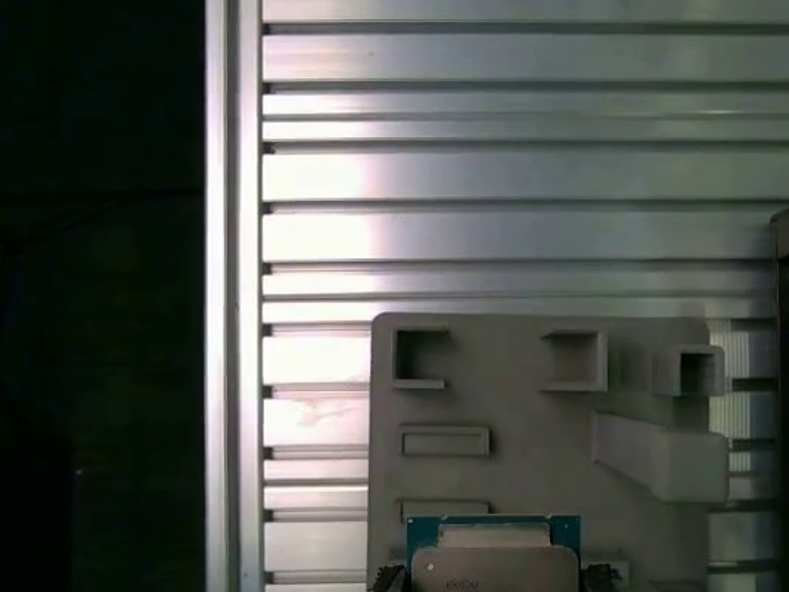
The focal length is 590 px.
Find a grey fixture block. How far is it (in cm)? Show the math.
Location: (682, 464)
Endpoints: (654, 494), (666, 428)
Span in the image = √((666 - 654)² + (494 - 428)²) = 67 px
Real span ≈ 2.8 cm
Distance = focal length × real span / span in the image = 590 × 2.8 / 67 = 24.7 cm
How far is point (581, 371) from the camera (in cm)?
36.3
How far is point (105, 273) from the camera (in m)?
1.194
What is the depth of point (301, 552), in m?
0.372
